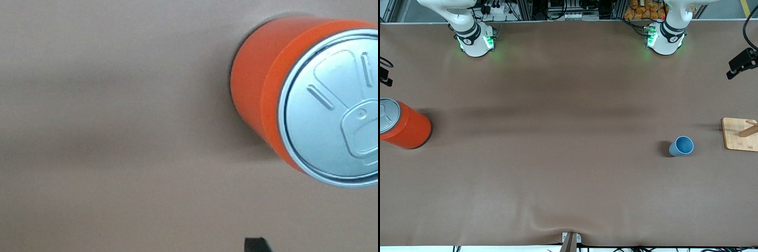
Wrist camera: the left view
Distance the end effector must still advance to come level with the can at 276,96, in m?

0.26 meters

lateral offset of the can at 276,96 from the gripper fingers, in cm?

Right 14 centimeters

